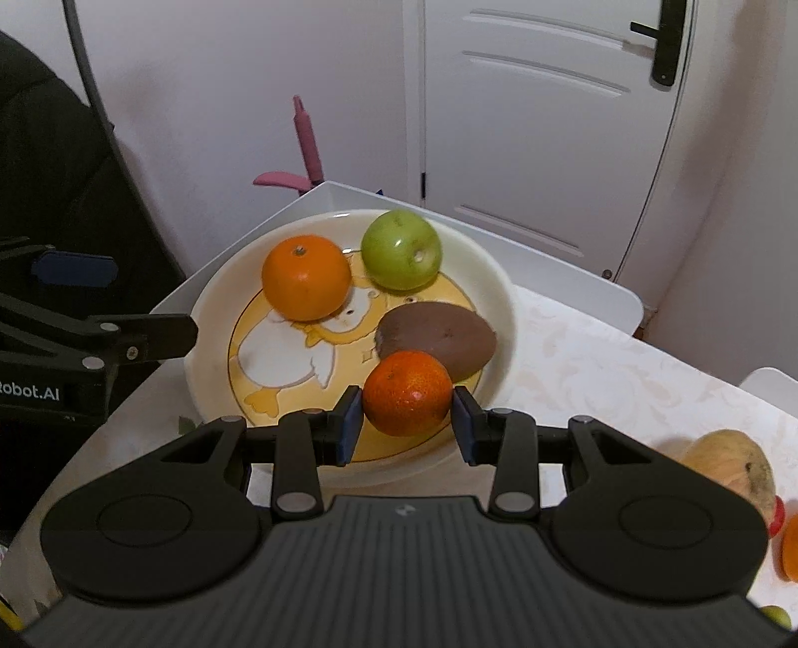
Suppose a lens blur is added that grows stronger with distance from the camera. Which of the yellowish fruit at 704,455 or the orange fruit at 305,275 would be less blurred?
A: the yellowish fruit B: the orange fruit
Answer: A
Would tapping the yellowish fruit at 704,455 from the right move it closer to the middle of the image?
A: no B: yes
Answer: B
If someone accidentally deleted half the image and the part of the plate at 259,365 vanished, which half went, right or left?
A: left B: right
Answer: A
When pixel columns are numbered from the left, which object has the smaller column index, the orange fruit at 305,275 or the yellowish fruit at 704,455?
A: the orange fruit B: the yellowish fruit
Answer: A
With y measured upward from the image's bottom edge, which of the orange fruit at 305,275 or the yellowish fruit at 704,455 comes first when sorting by y descending?
A: the orange fruit B: the yellowish fruit
Answer: A
